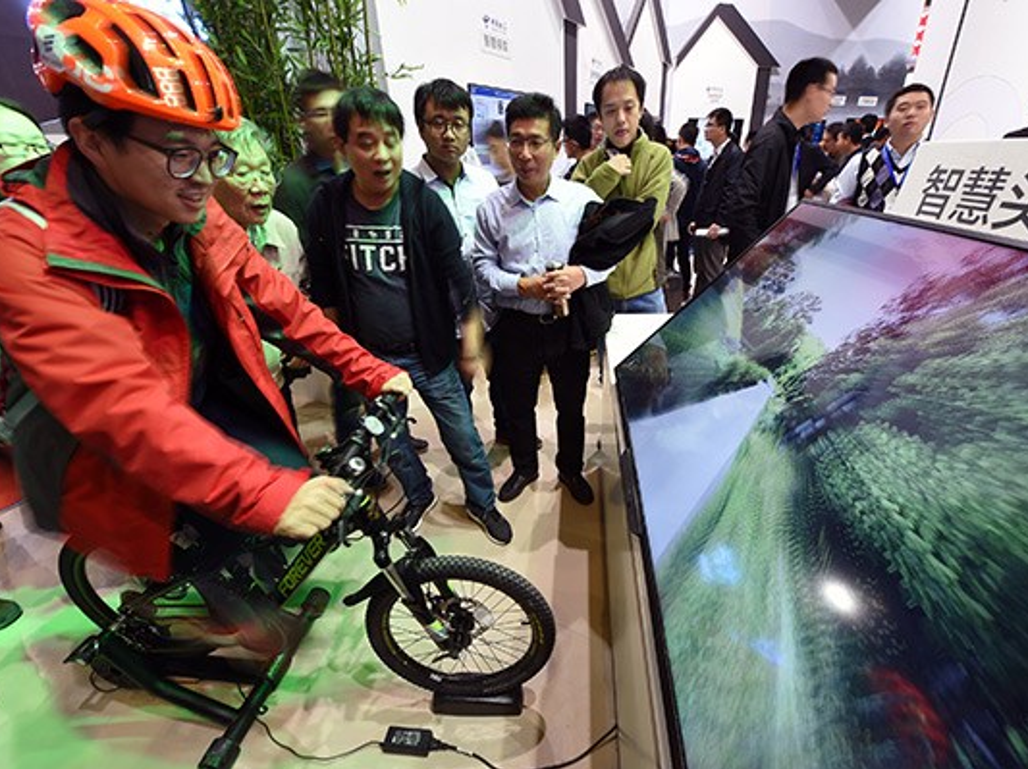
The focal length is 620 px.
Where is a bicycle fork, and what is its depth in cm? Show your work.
Location: (407, 588)
Opposite edges: (375, 542), (450, 652)
Span in pixels = sqrt((450 - 375)^2 + (652 - 542)^2) = 133 px
True span: about 36.3 cm
Depth = focal length * true span / span in pixels = 620 * 36.3 / 133 = 169.2 cm
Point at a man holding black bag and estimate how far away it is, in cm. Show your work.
Location: (544, 291)
Opposite edges: (537, 95), (575, 500)
Span in pixels = sqrt((575 - 537)^2 + (500 - 95)^2) = 407 px
True span: about 153.9 cm
Depth = focal length * true span / span in pixels = 620 * 153.9 / 407 = 234.4 cm
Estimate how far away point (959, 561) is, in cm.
90.4
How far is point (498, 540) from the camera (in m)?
2.554
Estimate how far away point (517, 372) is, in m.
2.540
